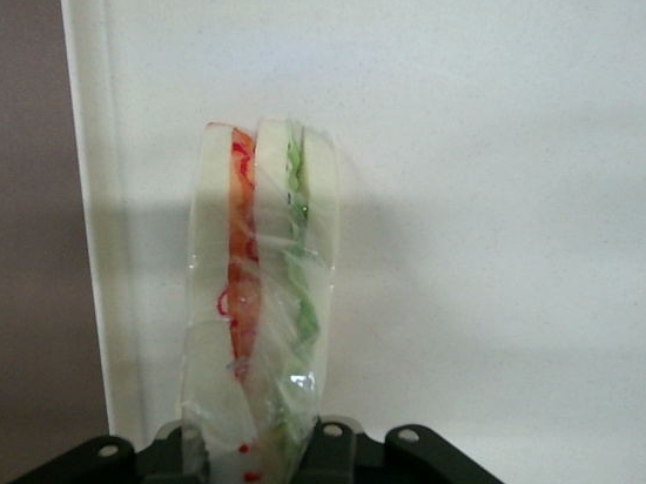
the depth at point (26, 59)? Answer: 0.185 m.
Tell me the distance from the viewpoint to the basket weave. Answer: Basket weave not visible.
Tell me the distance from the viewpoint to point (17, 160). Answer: 0.195 m.
